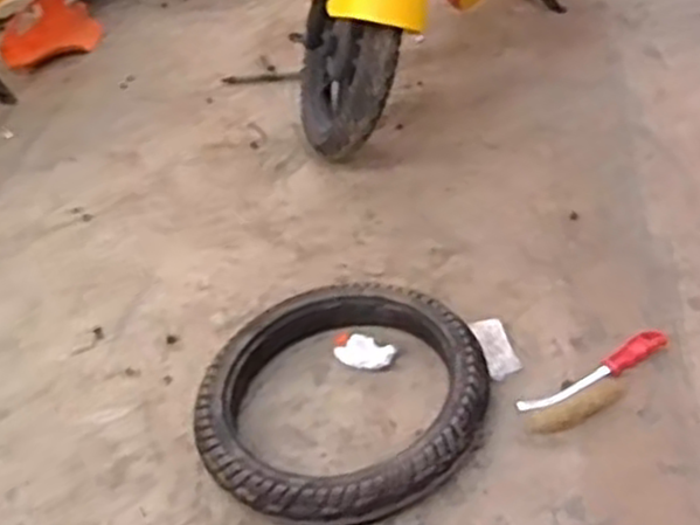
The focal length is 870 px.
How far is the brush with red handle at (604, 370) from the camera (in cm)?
110.0
